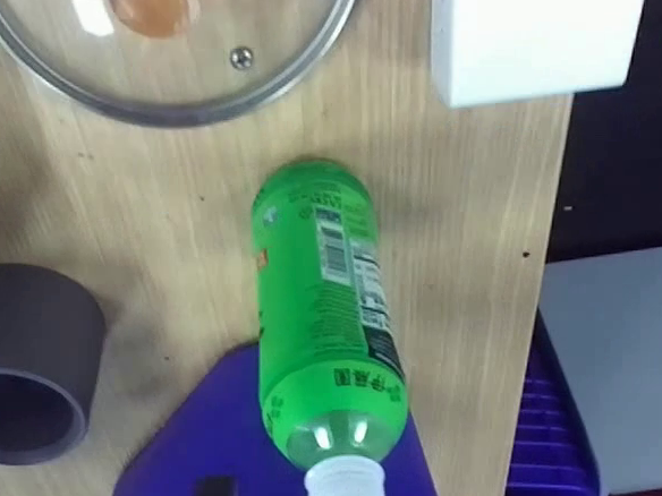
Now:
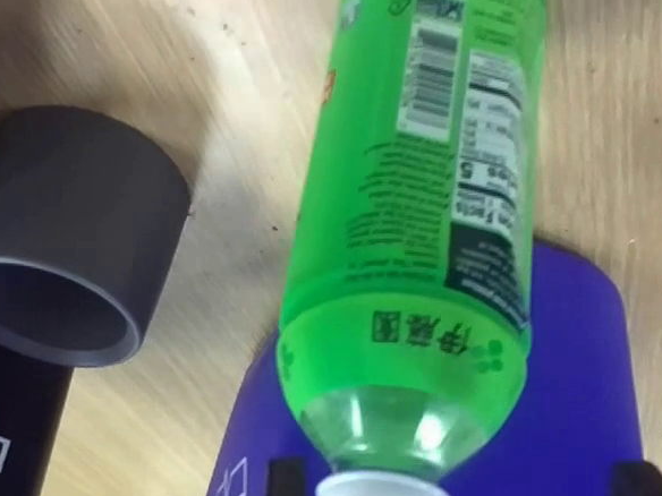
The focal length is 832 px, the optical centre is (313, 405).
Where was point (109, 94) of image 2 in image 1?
[64, 257]
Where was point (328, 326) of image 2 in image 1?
[309, 379]
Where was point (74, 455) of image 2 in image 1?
out of view
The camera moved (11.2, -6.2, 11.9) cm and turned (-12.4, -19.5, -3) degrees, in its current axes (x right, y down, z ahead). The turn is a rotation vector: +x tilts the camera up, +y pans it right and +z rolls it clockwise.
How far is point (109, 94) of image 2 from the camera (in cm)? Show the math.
Same point in image 1: (64, 257)
Lens distortion: small
Corrected for the turn = (64, 257) rotated by (12.4, 19.5, 3) degrees = (362, 64)
Disparity in x = 362 - 109 = 253 px
Pixels from centre = 362 - 313 = 49 px
Depth = (focal length × move right - pixels from centre × move ahead) / disparity = (832 × 11.2 - 49 × 11.9) / 253 = (9318.4 - 583.1) / 253 = 8735.3 / 253 = 34.5 cm
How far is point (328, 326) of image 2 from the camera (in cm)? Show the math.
Same point in image 1: (309, 379)
Lens distortion: small
Corrected for the turn = (309, 379) rotated by (12.4, 19.5, 3) degrees = (616, 193)
Disparity in x = 616 - 328 = 288 px
Pixels from centre = 616 - 313 = 303 px
Depth = (focal length × move right - pixels from centre × move ahead) / disparity = (832 × 11.2 - 303 × 11.9) / 288 = (9318.4 - 3605.7) / 288 = 5712.7 / 288 = 19.8 cm
